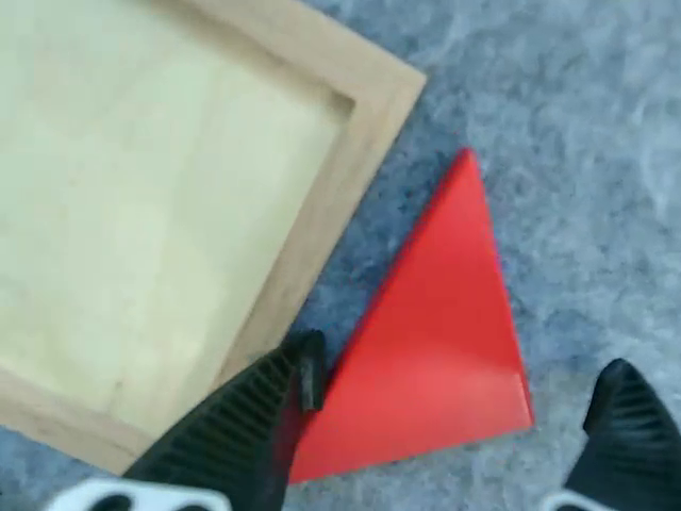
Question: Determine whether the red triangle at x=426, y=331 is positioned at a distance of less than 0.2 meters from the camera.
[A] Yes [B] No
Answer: A

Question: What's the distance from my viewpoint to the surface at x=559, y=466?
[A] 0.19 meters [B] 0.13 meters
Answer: B

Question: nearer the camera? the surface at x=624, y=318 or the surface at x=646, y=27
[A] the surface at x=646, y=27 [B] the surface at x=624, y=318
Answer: A

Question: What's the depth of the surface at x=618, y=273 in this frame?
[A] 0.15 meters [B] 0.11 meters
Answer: B

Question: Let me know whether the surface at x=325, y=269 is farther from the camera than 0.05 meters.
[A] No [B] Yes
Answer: B

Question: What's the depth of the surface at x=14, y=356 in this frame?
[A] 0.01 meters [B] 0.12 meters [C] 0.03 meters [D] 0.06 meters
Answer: B

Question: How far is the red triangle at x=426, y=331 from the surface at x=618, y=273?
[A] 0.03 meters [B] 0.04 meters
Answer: B

